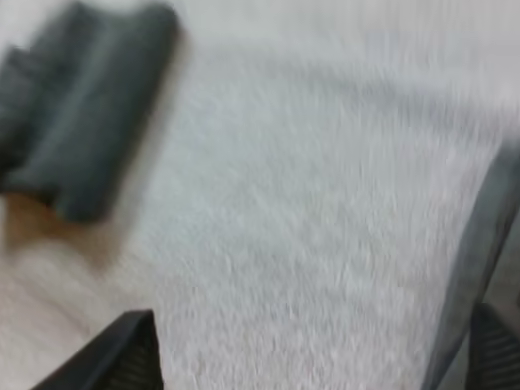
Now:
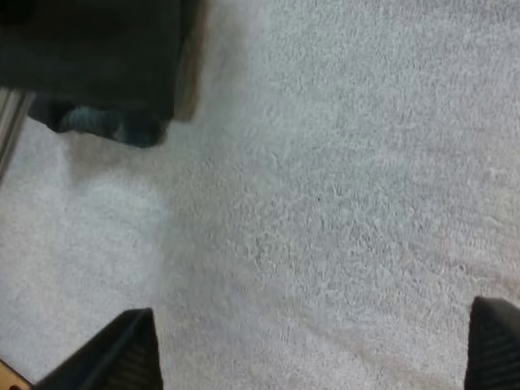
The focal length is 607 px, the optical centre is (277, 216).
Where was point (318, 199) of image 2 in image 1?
[270, 311]
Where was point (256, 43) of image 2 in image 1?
[218, 125]
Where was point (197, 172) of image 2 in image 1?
[140, 259]
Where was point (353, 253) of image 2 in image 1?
[303, 381]
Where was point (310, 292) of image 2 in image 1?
out of view
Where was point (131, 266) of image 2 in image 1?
[56, 357]
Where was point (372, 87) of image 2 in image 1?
[338, 193]
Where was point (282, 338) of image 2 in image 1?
out of view
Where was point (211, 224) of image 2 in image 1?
hidden
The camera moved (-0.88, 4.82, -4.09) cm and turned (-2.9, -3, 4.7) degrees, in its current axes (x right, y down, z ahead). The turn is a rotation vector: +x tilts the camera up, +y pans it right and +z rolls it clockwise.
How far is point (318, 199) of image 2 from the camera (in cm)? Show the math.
Match in image 1: (270, 311)
Lens distortion: small
Corrected for the turn = (270, 311) rotated by (2.9, 3, -4.7) degrees = (308, 279)
Disparity in y = 279 - 199 = 80 px
Pixels from centre = 279 - 216 = 63 px
Depth = (focal length * move down - pixels from centre * move ahead) / disparity = (607 * 4.82 - 63 * (-4.09)) / 80 = (2925.74 - (-257.67)) / 80 = 3183.41 / 80 = 39.8 cm
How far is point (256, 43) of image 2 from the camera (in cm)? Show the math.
Match in image 1: (218, 125)
Lens distortion: small
Corrected for the turn = (218, 125) rotated by (2.9, 3, -4.7) degrees = (241, 98)
Disparity in y = 98 - 43 = 55 px
Pixels from centre = 98 - 216 = -118 px
Depth = (focal length * move down - pixels from centre * move ahead) / disparity = (607 * 4.82 - (-118) * (-4.09)) / 55 = (2925.74 - 482.62) / 55 = 2443.12 / 55 = 44.4 cm
